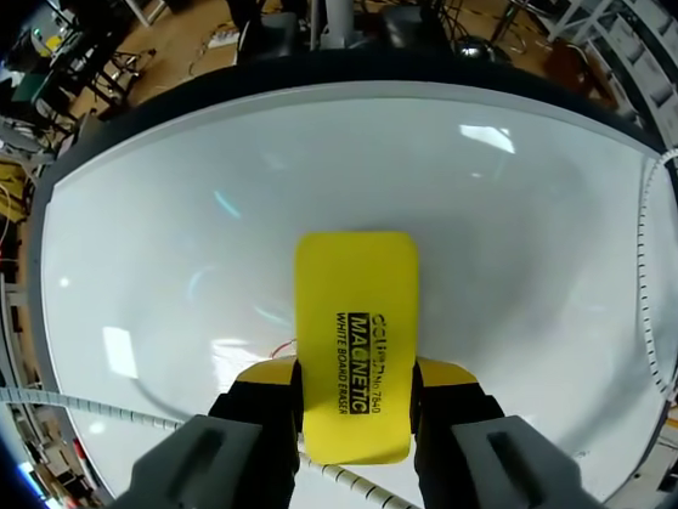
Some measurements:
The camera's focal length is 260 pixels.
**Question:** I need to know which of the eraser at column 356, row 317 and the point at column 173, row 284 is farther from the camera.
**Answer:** the point at column 173, row 284

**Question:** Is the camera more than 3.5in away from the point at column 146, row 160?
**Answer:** yes

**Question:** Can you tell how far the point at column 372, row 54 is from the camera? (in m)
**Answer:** 0.137m

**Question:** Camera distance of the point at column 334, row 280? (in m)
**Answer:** 0.093m

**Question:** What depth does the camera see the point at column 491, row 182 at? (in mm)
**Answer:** 124mm

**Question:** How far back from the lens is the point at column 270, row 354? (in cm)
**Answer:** 12.5cm

